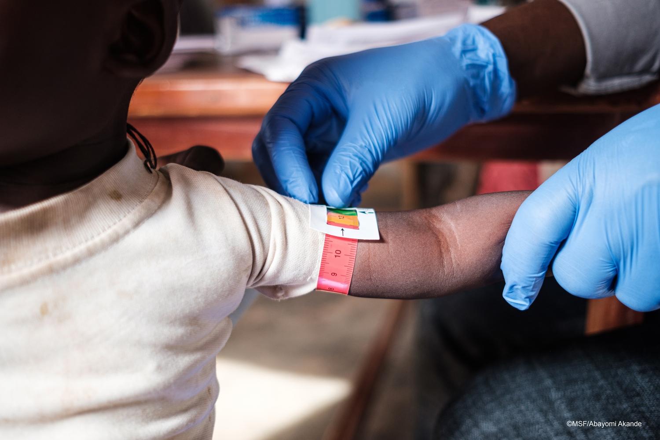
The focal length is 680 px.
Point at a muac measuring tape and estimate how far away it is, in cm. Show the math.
Position in the image: (341, 243)
Edges: (331, 291), (348, 208)
Span in pixels = √((348 − 331)² + (291 − 208)²) = 85 px
True span ≈ 3.6 cm
Depth = focal length × true span ÷ span in pixels = 680 × 3.6 ÷ 85 = 28.8 cm
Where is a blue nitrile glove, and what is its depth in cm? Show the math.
Position in the image: (379, 111)
Edges: (258, 165), (504, 54)
Span in pixels = √((504 − 258)² + (165 − 54)²) = 270 px
True span ≈ 14.9 cm
Depth = focal length × true span ÷ span in pixels = 680 × 14.9 ÷ 270 = 37.5 cm
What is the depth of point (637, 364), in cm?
35.2
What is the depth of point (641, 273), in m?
0.297
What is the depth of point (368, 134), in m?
0.358
